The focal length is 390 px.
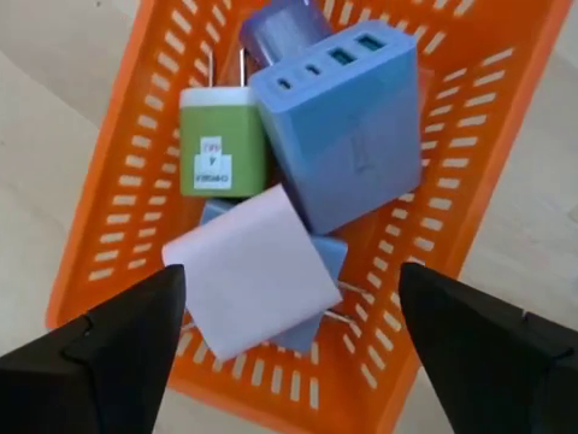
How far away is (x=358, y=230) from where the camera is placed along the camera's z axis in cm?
17.1

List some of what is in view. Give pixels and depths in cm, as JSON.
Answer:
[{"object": "green charger", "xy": [222, 142], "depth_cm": 12.7}, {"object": "blue charger", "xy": [346, 109], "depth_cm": 10.9}, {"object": "pink square", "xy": [249, 271], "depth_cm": 12.1}, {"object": "orange tray", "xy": [117, 229], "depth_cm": 12.5}]

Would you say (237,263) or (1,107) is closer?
(237,263)

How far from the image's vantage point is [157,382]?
85 mm

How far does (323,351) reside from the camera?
16.0 centimetres

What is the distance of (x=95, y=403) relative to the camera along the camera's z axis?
0.06m

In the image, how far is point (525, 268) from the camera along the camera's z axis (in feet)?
0.57

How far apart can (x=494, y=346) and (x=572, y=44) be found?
15.3 cm

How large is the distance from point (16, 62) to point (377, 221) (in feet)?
0.58

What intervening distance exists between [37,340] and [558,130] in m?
0.19

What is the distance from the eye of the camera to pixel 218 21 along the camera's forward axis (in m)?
0.15

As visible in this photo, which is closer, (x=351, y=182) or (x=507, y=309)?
(x=507, y=309)

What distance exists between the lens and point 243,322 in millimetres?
123

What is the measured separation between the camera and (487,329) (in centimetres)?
7.4

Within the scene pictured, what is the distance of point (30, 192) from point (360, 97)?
154 mm

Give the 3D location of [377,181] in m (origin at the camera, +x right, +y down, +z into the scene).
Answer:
(0.028, -0.012, 0.129)

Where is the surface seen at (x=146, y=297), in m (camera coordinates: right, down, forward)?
(-0.030, 0.017, 0.081)
